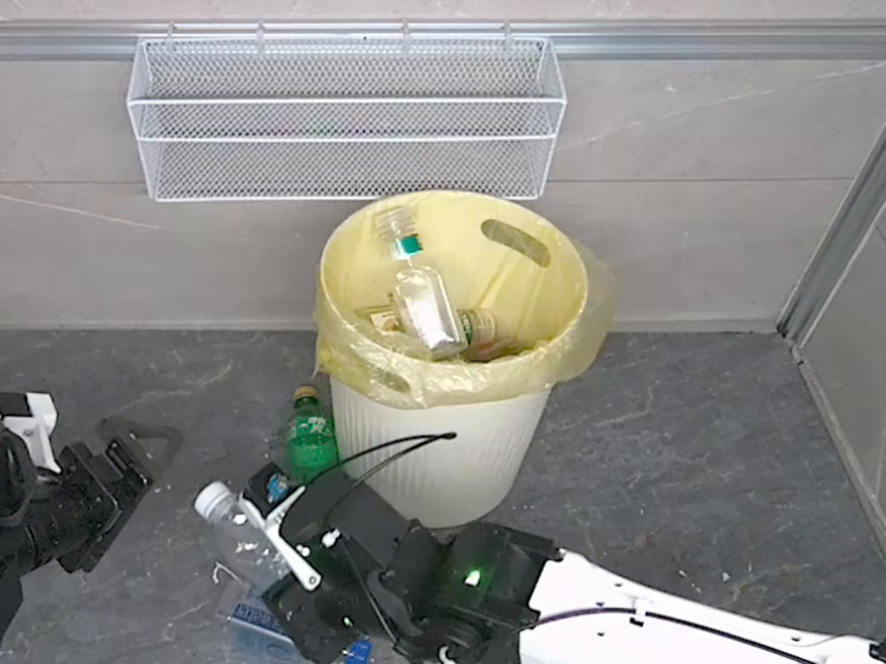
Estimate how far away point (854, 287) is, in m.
1.179
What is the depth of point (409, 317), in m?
0.929
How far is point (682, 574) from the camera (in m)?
0.991
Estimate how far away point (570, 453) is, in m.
1.099
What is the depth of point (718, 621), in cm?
48.2
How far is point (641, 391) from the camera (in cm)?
116.9
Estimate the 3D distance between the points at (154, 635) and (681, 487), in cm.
64.3
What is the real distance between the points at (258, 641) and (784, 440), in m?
0.709
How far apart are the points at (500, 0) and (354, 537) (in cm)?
64.7
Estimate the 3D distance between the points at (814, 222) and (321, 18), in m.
0.687
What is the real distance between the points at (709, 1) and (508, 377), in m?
0.476
